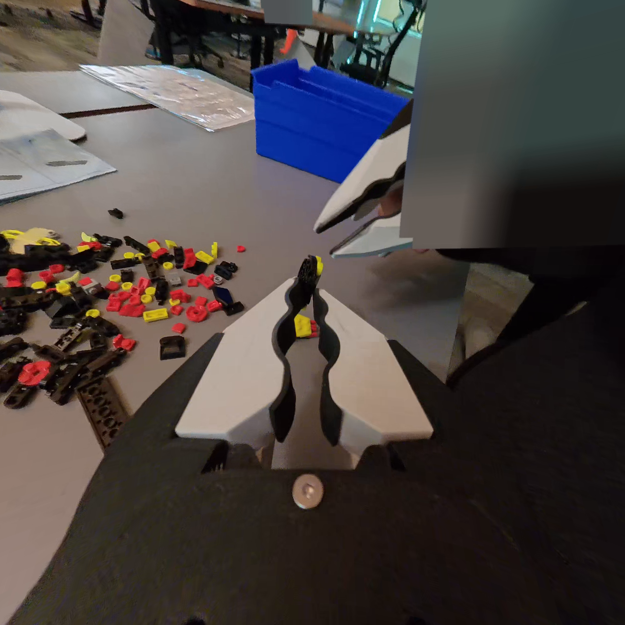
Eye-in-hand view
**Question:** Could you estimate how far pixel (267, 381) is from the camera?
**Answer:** approx. 7.8 centimetres

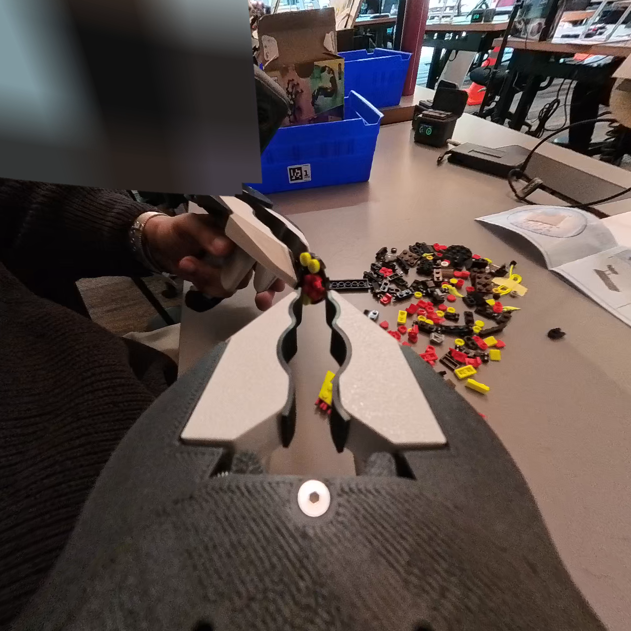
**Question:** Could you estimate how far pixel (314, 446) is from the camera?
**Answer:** approx. 20.6 centimetres

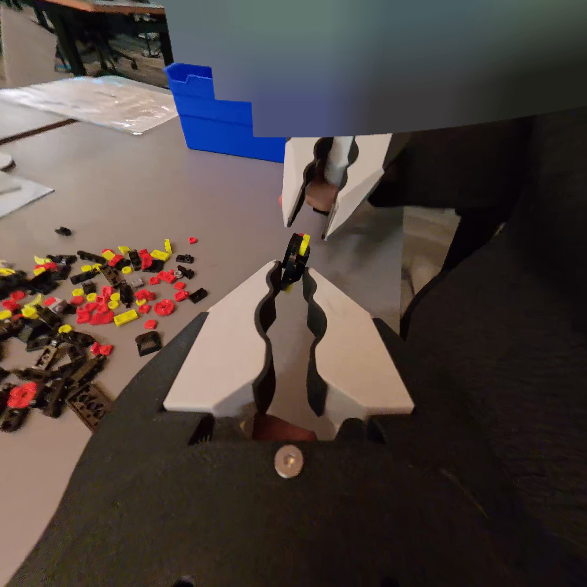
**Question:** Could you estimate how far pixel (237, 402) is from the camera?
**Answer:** approx. 6.6 centimetres

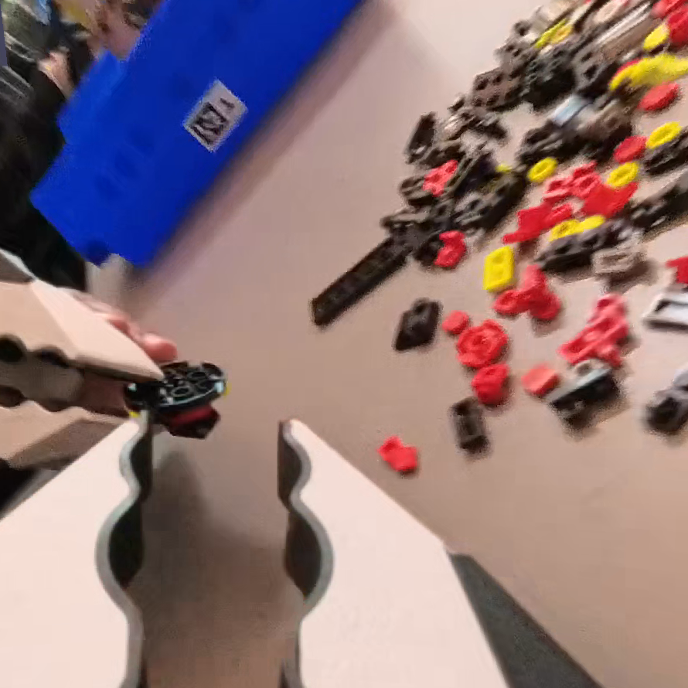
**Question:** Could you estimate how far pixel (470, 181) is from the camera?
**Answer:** approx. 27.6 centimetres

